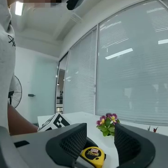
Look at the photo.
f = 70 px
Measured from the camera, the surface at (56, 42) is 272.8cm away.
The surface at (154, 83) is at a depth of 36.7cm.
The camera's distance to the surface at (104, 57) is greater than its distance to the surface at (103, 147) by 61.6cm.
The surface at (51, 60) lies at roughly 252.6cm from the camera.
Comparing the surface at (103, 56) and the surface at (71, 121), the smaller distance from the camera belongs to the surface at (71, 121).
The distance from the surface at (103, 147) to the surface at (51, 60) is 286.4cm.
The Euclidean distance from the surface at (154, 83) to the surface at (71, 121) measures 78.1cm.
